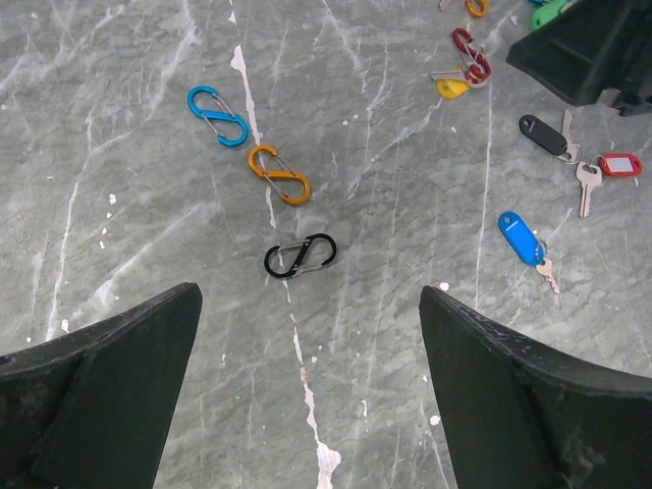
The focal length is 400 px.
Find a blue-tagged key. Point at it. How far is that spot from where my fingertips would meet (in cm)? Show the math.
Where the fingertips would meet: pixel (328, 297), depth ≈ 14.9 cm
Blue-tagged key: pixel (512, 226), depth ≈ 32.0 cm
Forward = object depth − fingertip depth = 32.0 − 14.9 = 17.1 cm
Right of the fingertips ≈ 15.0 cm
Down from the fingertips ≈ -3.5 cm
Distance = √(forward² + right² + down²) = √(17.1² + 15.0² + (-3.5)²) = 23.0 cm
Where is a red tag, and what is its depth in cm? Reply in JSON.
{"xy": [614, 163], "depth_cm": 35.7}
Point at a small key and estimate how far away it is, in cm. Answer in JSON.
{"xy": [589, 177], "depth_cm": 35.0}
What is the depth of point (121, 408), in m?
0.094
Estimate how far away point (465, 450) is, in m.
0.100
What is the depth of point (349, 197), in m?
0.296
